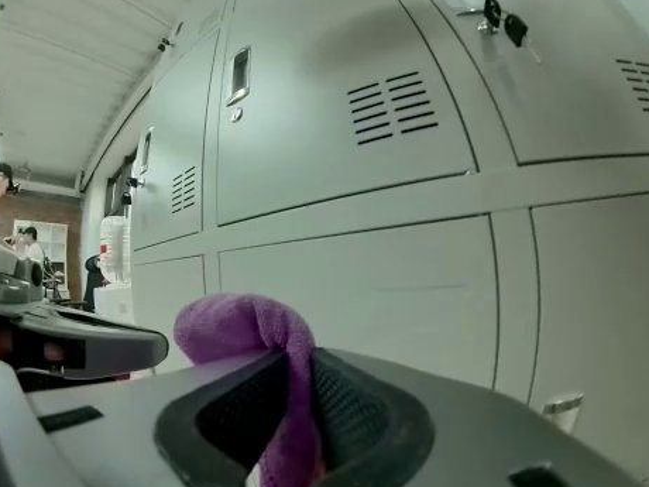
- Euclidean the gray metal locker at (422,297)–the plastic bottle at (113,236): 64 inches
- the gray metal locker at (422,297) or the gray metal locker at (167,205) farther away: The gray metal locker at (167,205)
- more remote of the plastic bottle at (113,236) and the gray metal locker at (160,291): The plastic bottle
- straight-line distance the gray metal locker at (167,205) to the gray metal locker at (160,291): 6 inches
